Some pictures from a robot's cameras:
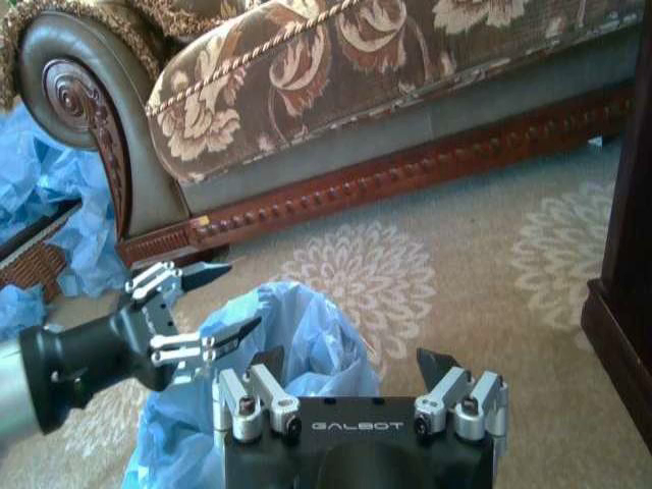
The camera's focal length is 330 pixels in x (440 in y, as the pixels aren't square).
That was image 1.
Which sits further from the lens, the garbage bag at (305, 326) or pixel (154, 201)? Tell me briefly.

Pixel (154, 201) is further.

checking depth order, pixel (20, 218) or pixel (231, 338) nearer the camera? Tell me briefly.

Pixel (231, 338) is closest.

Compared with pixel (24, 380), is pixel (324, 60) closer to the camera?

no

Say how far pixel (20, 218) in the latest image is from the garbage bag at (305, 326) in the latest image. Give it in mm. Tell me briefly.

Looks like 1358 mm.

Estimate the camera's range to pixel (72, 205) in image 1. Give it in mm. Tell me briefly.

1239 mm from the camera.

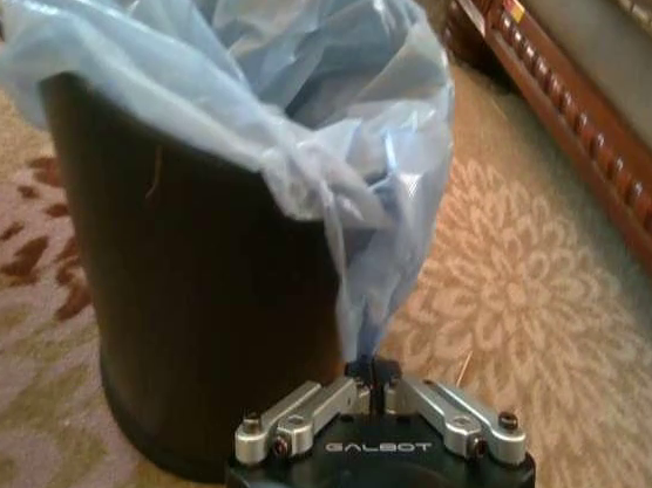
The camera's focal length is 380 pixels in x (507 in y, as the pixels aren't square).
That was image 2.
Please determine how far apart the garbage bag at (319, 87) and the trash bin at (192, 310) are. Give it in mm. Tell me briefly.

My estimate is 155 mm.

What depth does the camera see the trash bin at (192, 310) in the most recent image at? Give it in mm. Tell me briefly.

Its depth is about 199 mm.

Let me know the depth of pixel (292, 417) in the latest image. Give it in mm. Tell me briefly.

Estimated at 130 mm.

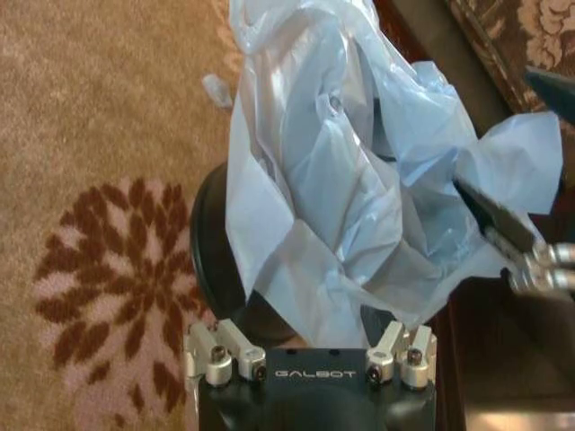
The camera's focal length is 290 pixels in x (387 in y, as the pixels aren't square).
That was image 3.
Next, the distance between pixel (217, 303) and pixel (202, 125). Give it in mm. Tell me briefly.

That's roughly 212 mm.

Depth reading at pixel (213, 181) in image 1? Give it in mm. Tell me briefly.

Roughly 884 mm from the viewpoint.

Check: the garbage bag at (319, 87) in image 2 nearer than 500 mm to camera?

yes

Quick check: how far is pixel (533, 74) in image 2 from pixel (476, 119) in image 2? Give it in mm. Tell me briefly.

124 mm

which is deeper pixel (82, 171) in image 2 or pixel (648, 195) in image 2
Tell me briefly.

Pixel (648, 195) in image 2 lies farther out.

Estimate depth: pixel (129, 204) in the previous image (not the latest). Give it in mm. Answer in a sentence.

Pixel (129, 204) in the previous image (not the latest) sits about 168 mm away.

